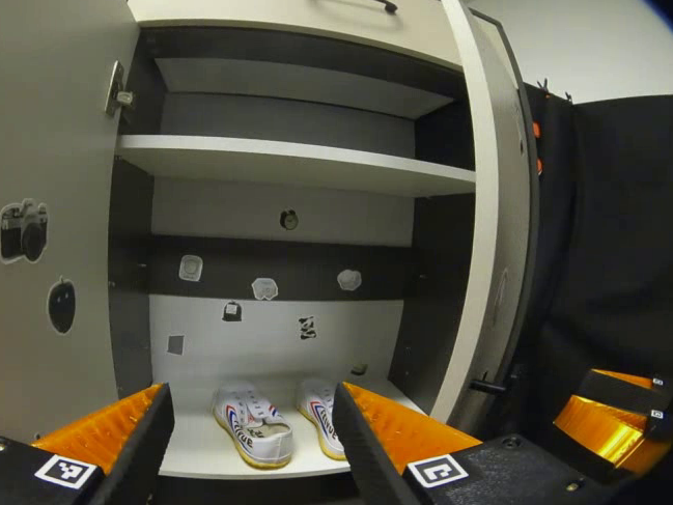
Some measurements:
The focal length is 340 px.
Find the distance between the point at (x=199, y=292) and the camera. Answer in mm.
It's roughly 512 millimetres from the lens.

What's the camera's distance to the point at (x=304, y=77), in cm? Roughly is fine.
Depth: 42 centimetres.

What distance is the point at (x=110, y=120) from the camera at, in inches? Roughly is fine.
9 inches.

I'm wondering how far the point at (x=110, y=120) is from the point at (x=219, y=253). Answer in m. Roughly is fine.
0.33 metres or so.

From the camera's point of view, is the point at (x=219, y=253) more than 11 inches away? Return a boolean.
True

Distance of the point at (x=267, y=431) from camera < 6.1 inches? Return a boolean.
False

